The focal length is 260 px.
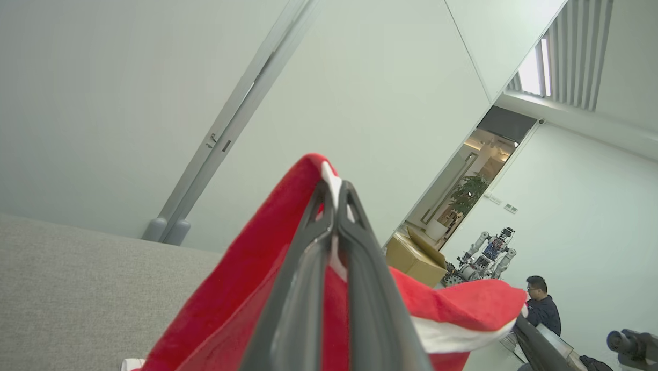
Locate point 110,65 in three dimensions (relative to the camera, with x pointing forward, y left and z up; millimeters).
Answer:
(409, 365, 201)

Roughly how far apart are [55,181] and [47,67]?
0.725 feet

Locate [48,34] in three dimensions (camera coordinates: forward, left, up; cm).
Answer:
(33.5, 40.5, 21.7)

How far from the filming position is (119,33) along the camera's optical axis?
388 mm

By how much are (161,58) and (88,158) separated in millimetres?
239

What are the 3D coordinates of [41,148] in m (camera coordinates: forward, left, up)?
(0.414, 0.497, 0.064)

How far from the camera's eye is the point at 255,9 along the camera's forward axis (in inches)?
19.50

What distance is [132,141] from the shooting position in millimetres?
507

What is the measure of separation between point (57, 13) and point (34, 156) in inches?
9.71

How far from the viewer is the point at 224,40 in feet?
1.630

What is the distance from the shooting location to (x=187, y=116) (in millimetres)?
543

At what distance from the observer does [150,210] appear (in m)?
0.606

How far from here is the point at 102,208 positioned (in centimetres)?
54.8

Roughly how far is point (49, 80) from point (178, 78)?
0.193 m

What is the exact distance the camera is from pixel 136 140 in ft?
1.680

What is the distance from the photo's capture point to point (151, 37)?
1.380 ft

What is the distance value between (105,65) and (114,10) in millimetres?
88

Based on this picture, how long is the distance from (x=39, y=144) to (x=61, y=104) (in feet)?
0.279
